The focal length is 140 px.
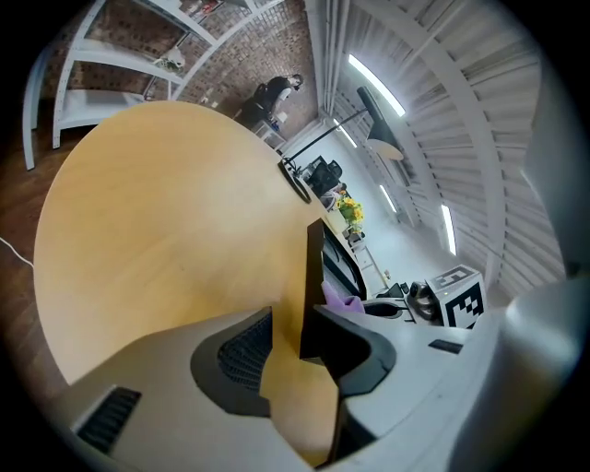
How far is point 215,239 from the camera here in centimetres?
13.0

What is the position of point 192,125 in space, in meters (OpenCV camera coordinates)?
(-0.216, -0.227, 0.208)

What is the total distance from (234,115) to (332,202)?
2.46m

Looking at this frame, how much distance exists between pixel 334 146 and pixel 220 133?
5.25 m

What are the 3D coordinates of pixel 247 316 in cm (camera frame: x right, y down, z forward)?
(-3.1, 5.4, 8.0)

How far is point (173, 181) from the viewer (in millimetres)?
125

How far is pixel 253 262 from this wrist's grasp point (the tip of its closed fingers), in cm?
7.4

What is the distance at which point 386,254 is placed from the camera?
4.21 m

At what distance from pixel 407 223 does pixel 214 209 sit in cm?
607.5

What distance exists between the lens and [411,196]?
3.56 metres

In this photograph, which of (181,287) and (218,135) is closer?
(181,287)

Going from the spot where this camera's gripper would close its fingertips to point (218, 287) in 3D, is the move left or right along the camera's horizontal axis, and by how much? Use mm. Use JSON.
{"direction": "left", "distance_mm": 73}

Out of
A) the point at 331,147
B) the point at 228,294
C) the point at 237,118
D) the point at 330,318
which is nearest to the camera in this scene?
the point at 330,318

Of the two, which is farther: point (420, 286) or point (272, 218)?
point (272, 218)

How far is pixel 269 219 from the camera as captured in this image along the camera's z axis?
0.24 m

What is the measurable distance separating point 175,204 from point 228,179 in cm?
11.0

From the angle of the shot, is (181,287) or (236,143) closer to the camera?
(181,287)

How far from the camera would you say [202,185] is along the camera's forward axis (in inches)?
6.15

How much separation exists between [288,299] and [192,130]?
35.1 cm

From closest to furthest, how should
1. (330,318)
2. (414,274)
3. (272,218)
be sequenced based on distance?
1. (330,318)
2. (272,218)
3. (414,274)

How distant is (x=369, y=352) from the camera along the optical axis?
47mm

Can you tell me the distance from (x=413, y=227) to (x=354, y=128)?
3.92 metres

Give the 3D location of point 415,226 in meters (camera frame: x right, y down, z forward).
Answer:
(4.188, -0.257, 4.000)

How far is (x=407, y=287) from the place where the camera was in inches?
107.89

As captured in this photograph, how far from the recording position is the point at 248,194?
0.749ft

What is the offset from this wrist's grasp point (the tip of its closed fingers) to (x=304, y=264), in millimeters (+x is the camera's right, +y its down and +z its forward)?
(9, 1, 136)

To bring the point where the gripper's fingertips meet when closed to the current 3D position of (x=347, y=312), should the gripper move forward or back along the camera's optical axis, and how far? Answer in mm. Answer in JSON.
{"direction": "back", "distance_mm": 25}
